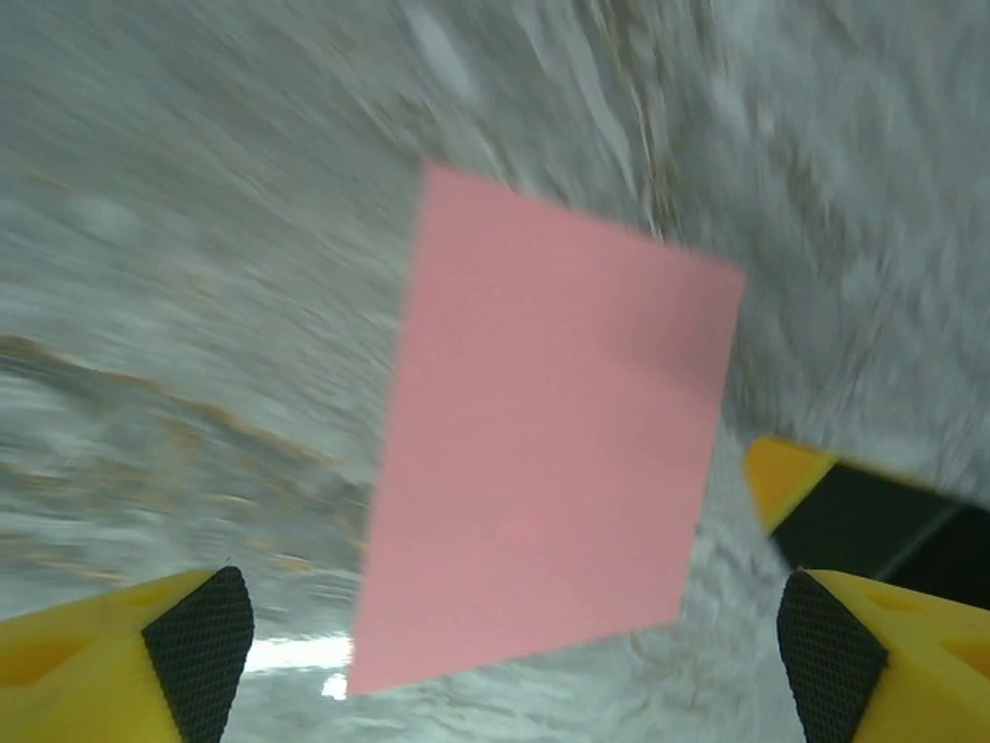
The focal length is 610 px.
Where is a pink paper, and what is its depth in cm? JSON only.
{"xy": [565, 341], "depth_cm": 25.0}
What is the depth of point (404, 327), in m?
0.21
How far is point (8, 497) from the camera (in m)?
0.15
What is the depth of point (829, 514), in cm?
20.2
